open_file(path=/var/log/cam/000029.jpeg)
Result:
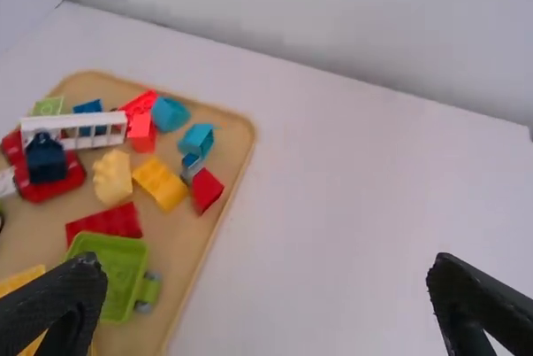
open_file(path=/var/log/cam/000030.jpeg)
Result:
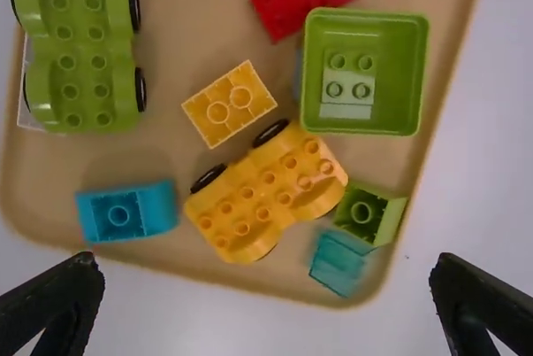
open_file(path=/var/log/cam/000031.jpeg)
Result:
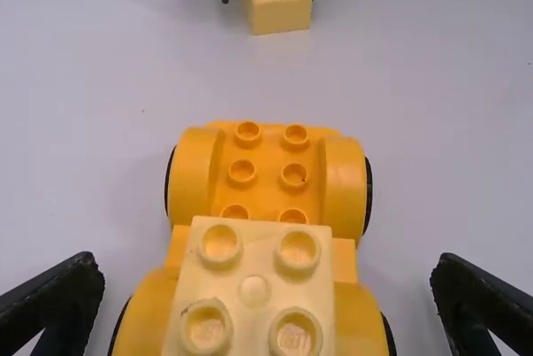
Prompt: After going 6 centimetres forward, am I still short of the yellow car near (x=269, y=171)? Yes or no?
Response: No.

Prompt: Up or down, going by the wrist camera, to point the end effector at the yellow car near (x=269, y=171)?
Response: Up.

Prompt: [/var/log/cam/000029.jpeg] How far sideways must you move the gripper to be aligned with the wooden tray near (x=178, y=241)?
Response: 8.5 centimetres to the left.

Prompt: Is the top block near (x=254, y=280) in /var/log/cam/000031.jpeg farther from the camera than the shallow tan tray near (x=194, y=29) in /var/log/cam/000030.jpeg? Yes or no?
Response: No.

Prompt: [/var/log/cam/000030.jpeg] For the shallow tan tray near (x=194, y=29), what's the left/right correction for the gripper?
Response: 4.4 centimetres to the left.

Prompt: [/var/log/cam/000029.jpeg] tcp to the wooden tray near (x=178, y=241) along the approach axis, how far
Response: 19.5 centimetres.

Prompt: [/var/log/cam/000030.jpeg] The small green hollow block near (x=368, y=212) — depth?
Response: 22.8 centimetres.

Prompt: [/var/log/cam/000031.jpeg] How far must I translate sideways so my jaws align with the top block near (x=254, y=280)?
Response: 0.2 centimetres to the left.

